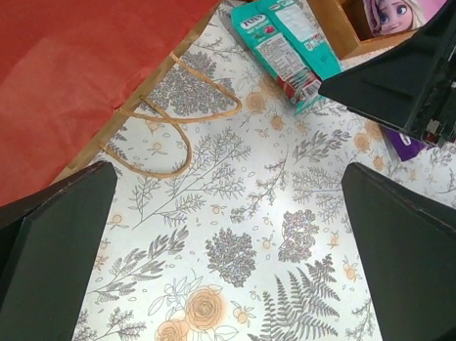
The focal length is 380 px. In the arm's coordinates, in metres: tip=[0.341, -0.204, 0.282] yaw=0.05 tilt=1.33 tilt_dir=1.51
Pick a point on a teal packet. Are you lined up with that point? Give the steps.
Teal packet: at (283, 43)
Where the gripper would land if lowered vertically: (115, 243)
Error right in the image ≈ 0.185 m
Error up in the image ≈ 0.272 m
Image right, in the arm's axes = (cos(yaw), sin(yaw)) = (cos(0.05), sin(0.05)) = (0.999, 0.050)
Image up, in the arm's axes = (-sin(yaw), cos(yaw)) = (-0.050, 0.999)
Move = error right × image right + error up × image up = 0.185 × (0.999, 0.050) + 0.272 × (-0.050, 0.999) = (0.171, 0.281) m
New position = tip + move = (0.341, -0.204) + (0.171, 0.281) = (0.512, 0.077) m
Distance to move = √(0.171² + 0.281²) = 0.329 m
Lined up (within 0.02 m)? 0.329 ≥ 0.02, so no
